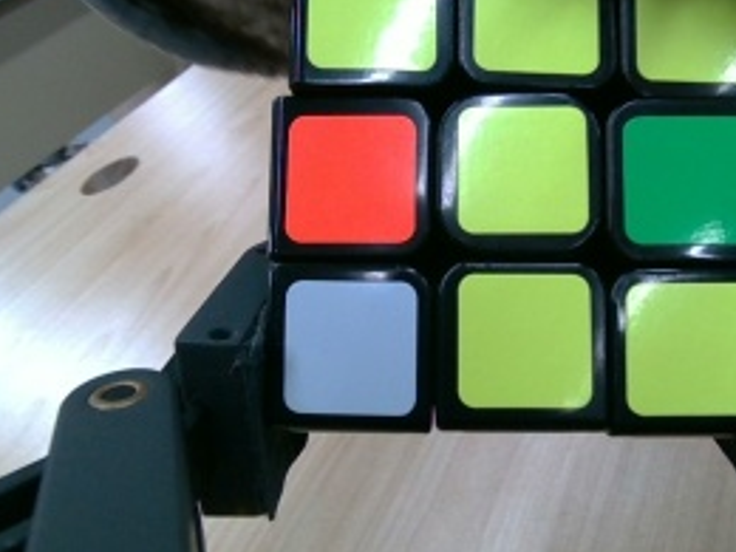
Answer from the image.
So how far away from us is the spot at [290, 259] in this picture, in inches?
~3.1 inches

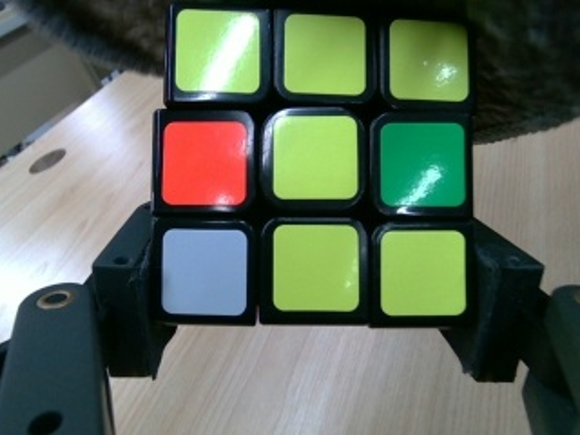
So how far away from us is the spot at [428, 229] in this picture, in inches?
~3.1 inches

